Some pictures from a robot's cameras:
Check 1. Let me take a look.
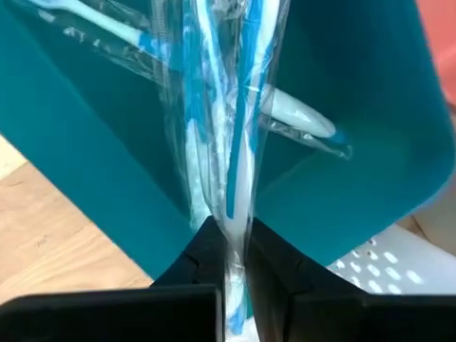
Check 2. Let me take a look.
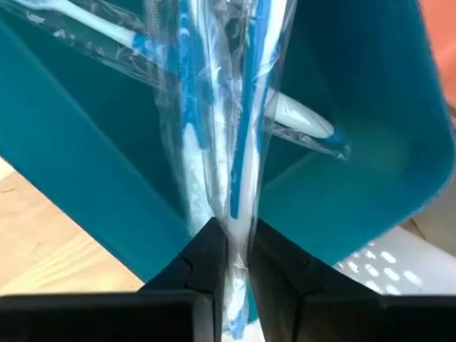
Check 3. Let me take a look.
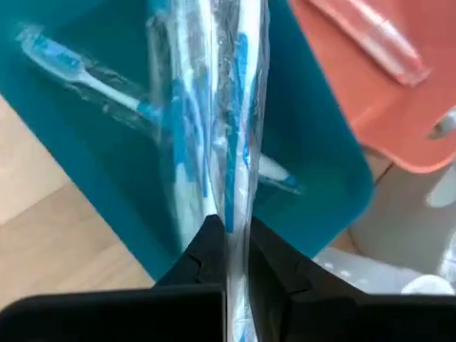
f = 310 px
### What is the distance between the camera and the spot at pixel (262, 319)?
about 7.6 centimetres

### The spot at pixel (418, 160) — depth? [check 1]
about 13.7 centimetres

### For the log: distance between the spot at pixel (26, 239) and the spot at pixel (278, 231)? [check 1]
about 14.0 centimetres

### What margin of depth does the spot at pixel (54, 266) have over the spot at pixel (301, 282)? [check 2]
about 10.7 centimetres

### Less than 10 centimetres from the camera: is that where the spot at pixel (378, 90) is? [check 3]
no

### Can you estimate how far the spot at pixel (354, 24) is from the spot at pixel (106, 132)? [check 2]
about 11.7 centimetres

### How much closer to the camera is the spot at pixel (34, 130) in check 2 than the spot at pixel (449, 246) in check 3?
8.2 centimetres

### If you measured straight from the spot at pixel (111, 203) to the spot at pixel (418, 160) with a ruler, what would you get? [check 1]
about 12.9 centimetres

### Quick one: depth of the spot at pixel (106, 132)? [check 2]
about 14.6 centimetres

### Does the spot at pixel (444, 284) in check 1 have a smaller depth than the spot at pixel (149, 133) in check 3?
yes

